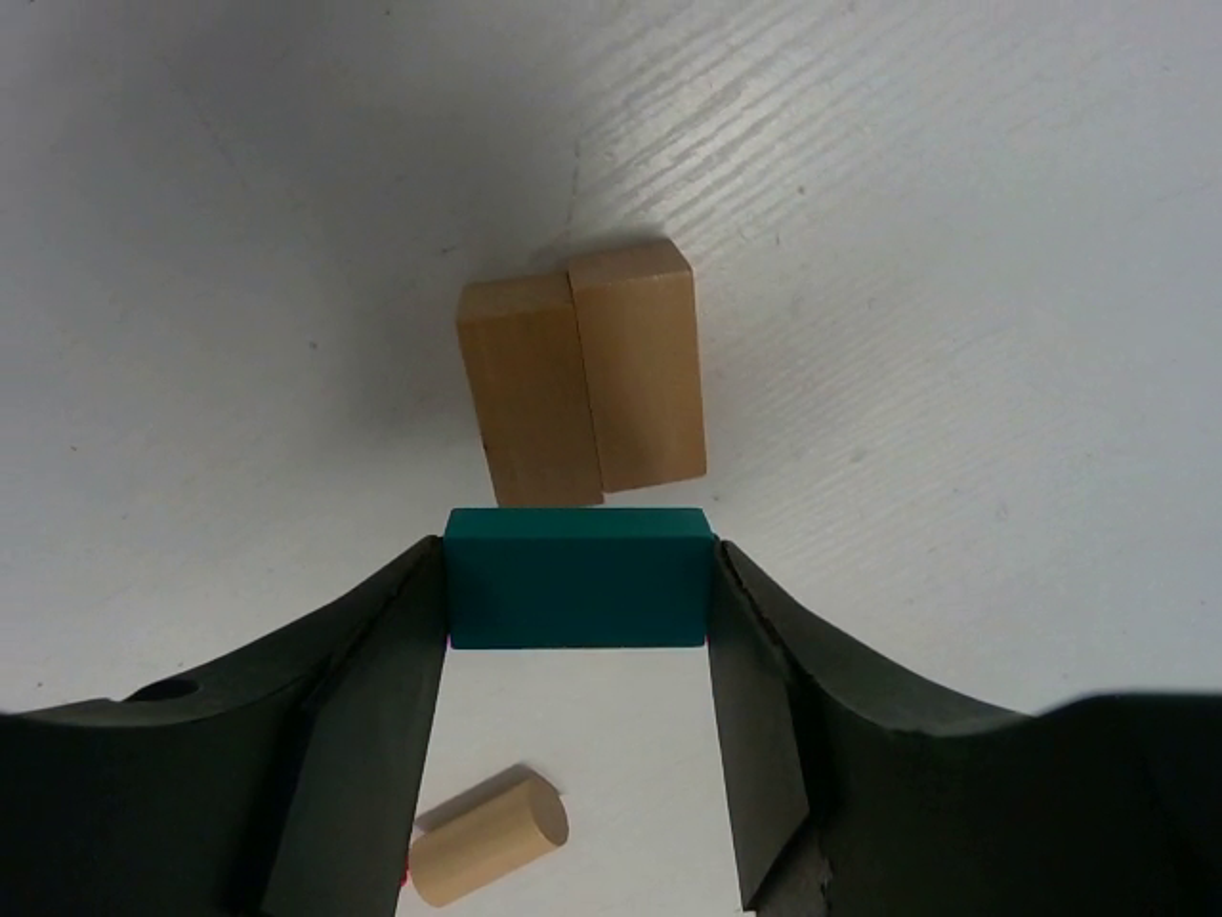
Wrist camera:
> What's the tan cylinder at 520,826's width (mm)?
23 mm
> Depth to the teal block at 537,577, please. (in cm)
13.8 cm
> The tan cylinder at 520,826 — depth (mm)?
241 mm
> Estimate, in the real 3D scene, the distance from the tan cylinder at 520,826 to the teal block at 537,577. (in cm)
14.2 cm
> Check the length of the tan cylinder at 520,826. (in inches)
2.2 in
